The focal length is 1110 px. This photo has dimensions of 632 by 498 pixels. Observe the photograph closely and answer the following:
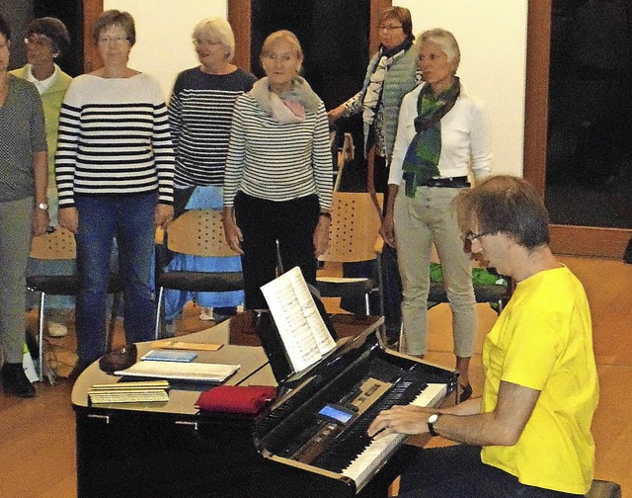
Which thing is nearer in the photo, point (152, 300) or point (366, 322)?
point (366, 322)

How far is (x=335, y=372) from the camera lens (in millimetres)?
2826

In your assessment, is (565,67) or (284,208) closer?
(284,208)

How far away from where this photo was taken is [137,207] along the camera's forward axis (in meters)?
4.59

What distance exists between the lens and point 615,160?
26.0 ft

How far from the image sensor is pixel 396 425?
8.25 ft

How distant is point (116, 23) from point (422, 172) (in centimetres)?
138

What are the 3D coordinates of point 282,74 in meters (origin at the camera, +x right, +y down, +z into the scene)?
(-0.13, -0.69, 4.40)

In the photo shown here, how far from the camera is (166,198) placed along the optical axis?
183 inches

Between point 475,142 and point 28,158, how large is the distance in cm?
186

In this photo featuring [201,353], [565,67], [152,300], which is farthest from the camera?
[565,67]

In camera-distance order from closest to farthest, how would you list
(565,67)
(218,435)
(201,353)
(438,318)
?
(218,435) → (201,353) → (438,318) → (565,67)

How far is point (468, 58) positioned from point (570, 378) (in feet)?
18.4

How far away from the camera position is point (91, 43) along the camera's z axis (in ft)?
27.9

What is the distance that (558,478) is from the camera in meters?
2.40

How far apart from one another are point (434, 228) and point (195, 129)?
1342 mm

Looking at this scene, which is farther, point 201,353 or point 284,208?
point 284,208

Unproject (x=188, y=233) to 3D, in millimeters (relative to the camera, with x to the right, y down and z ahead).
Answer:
(-608, -73, 5262)

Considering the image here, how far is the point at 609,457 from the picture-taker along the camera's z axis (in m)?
4.07

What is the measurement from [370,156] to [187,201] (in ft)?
6.06

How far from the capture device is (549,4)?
302 inches

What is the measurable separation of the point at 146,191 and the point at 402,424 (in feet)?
7.71

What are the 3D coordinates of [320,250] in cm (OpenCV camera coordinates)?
(2, 1, 457)
